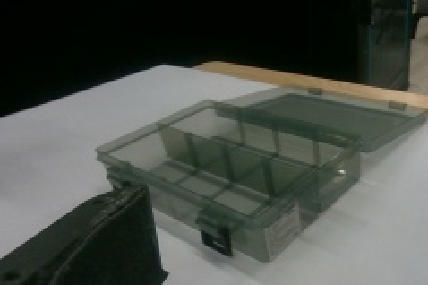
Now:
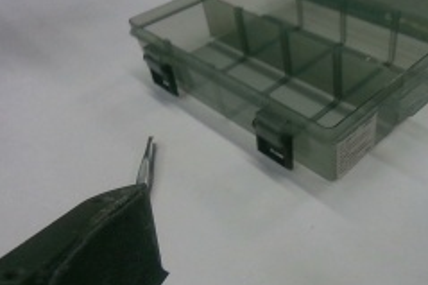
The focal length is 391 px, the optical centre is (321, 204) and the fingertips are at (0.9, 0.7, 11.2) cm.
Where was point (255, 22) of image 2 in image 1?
[202, 143]
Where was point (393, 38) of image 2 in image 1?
[315, 146]
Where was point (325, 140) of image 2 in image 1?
[253, 227]
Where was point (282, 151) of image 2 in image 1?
[221, 241]
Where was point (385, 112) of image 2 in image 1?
[305, 201]
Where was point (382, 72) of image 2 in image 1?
[308, 173]
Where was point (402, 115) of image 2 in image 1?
[323, 204]
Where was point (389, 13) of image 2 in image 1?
[309, 127]
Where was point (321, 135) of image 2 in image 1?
[250, 223]
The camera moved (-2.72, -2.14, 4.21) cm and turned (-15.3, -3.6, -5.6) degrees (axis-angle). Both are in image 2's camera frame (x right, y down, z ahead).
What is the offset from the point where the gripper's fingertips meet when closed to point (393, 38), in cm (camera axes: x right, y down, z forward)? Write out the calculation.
Same point in image 1: (315, 146)
Lens distortion: small
Corrected for the turn = (315, 146) rotated by (15.3, 3.6, 5.6) degrees = (352, 33)
Disparity in x = 352 − 393 = -41 px
Pixels from centre = 352 − 321 = 31 px
Depth = (focal length × move right − pixels from centre × move ahead) / disparity = (391 × (-2.72) − 31 × 4.21) / (-41) = (-1063.52 − 130.51) / (-41) = -1194.03 / (-41) = 29.1 cm
Right of the camera = (x − centre x) × depth / focal length = (393 − 321) × 29.1 / 391 = 5.4 cm
Down from the camera = (y − centre y) × depth / focal length = (38 − 204) × 29.1 / 391 = -12.4 cm
Offset = (right, down, depth) − fingertips = (5.4, -12.4, 29.1) − (0.9, 0.7, 11.2) = (4.5, -13.1, 17.9) cm
Would closing now pinch that exact spot? no
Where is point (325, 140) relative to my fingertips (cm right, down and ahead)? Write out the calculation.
Same point in image 1: (253, 227)
Lens distortion: small
Corrected for the turn = (253, 227) rotated by (15.3, 3.6, 5.6) degrees = (280, 116)
Disparity in x = 280 − 325 = -45 px
Pixels from centre = 280 − 321 = -41 px
Depth = (focal length × move right − pixels from centre × move ahead) / disparity = (391 × (-2.72) − (-41) × 4.21) / (-45) = (-1063.52 − (-172.61)) / (-45) = -890.91 / (-45) = 19.8 cm
Right of the camera = (x − centre x) × depth / focal length = (325 − 321) × 19.8 / 391 = 0.2 cm
Down from the camera = (y − centre y) × depth / focal length = (140 − 204) × 19.8 / 391 = -3.2 cm
Offset = (right, down, depth) − fingertips = (0.2, -3.2, 19.8) − (0.9, 0.7, 11.2) = (-0.7, -3.9, 8.6) cm
Would closing now pinch that exact spot? no
